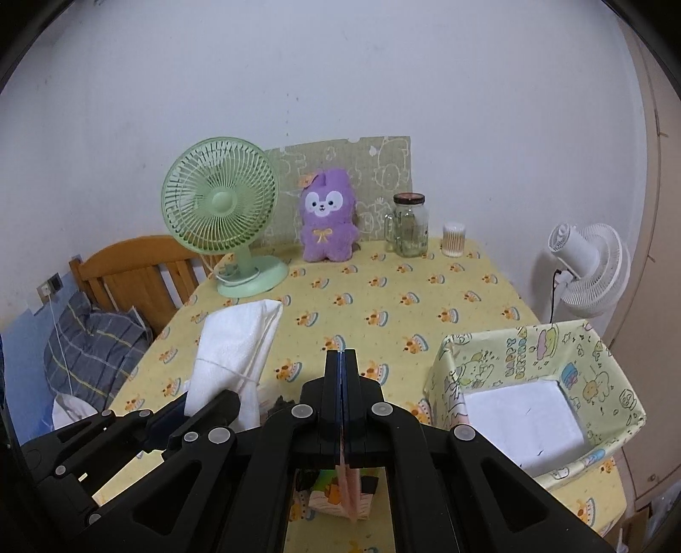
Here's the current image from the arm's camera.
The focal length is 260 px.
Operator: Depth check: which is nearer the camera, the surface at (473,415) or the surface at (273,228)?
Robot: surface at (473,415)
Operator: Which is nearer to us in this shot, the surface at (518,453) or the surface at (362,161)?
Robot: surface at (518,453)
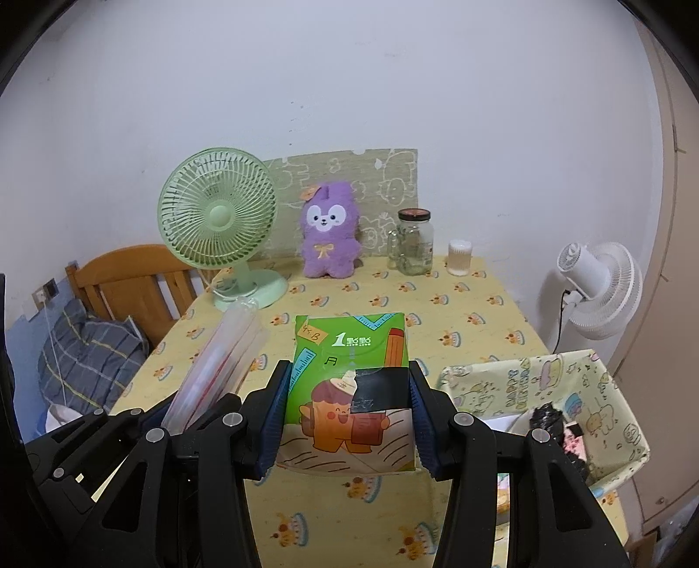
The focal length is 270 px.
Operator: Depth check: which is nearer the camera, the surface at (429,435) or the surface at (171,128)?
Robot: surface at (429,435)
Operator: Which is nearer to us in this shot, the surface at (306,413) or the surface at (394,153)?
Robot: surface at (306,413)
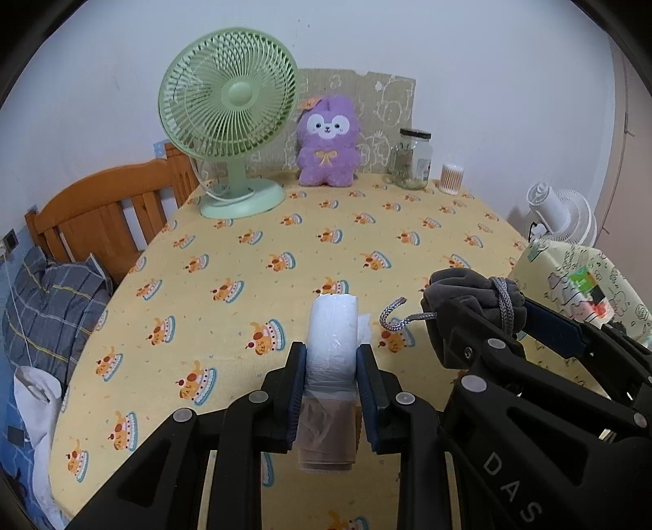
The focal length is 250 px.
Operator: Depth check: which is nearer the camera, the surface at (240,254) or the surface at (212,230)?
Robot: surface at (240,254)
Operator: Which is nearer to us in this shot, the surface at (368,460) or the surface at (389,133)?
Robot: surface at (368,460)
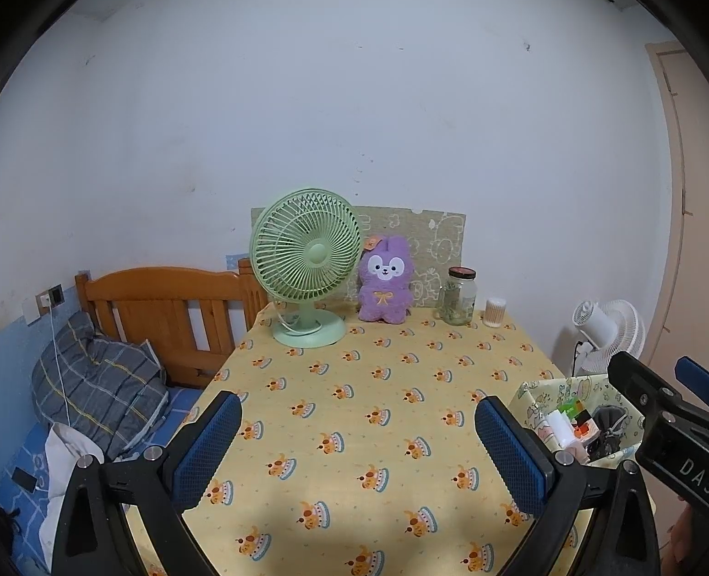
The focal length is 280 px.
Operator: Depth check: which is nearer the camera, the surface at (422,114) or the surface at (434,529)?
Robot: surface at (434,529)
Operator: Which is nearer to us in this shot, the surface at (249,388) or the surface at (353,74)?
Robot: surface at (249,388)
